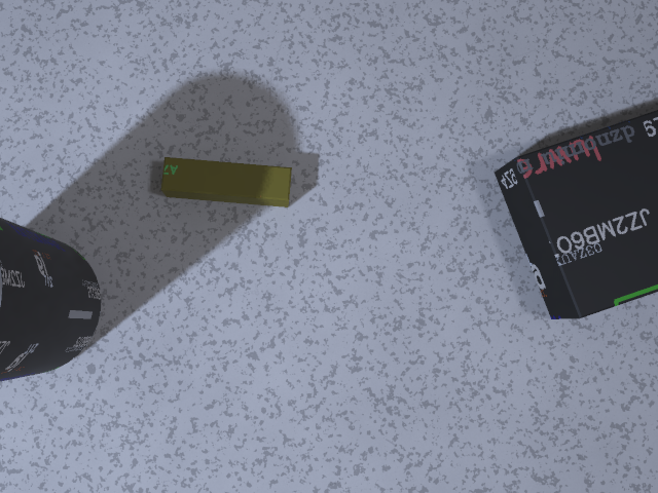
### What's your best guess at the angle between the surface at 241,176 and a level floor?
0°

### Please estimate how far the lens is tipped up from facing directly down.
9°

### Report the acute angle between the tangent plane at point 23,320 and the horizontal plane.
90°

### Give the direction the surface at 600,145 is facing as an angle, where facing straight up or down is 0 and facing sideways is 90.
0°

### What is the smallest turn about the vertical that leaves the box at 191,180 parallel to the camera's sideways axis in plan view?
4°

